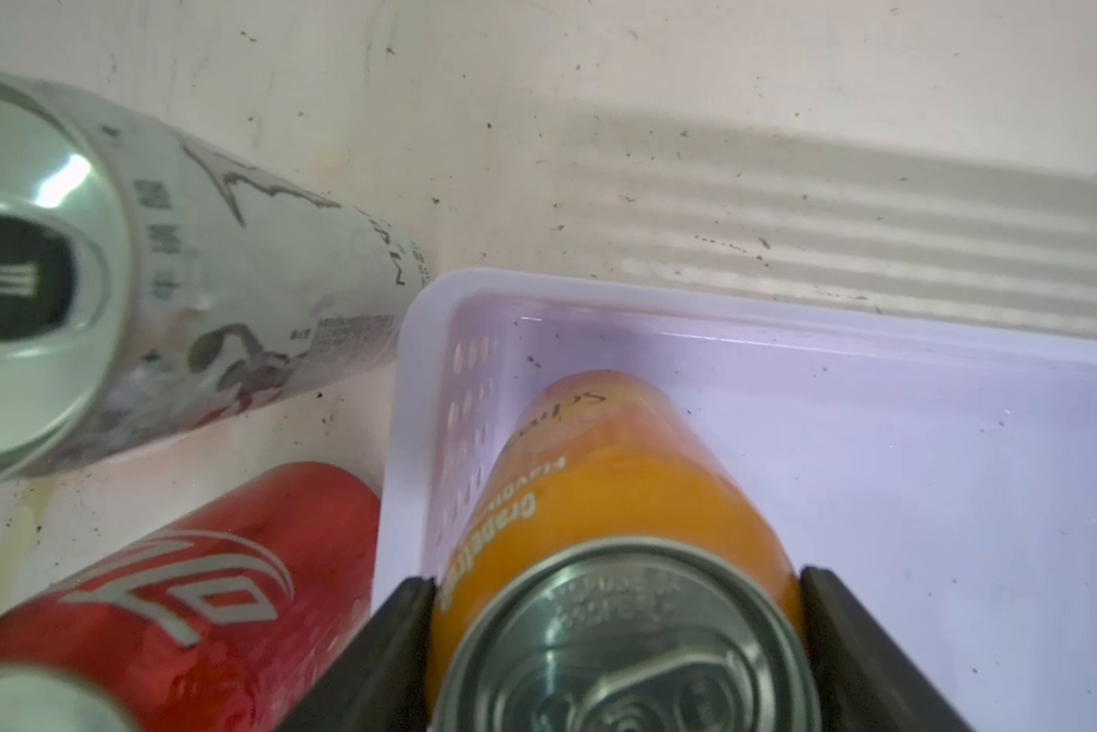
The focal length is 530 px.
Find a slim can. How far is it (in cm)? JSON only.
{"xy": [617, 666], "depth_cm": 7.8}
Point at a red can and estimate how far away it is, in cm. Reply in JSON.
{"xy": [133, 679], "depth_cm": 10.4}
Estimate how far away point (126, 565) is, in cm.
12.3
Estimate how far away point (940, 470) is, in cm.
22.7
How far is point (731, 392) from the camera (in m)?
0.220
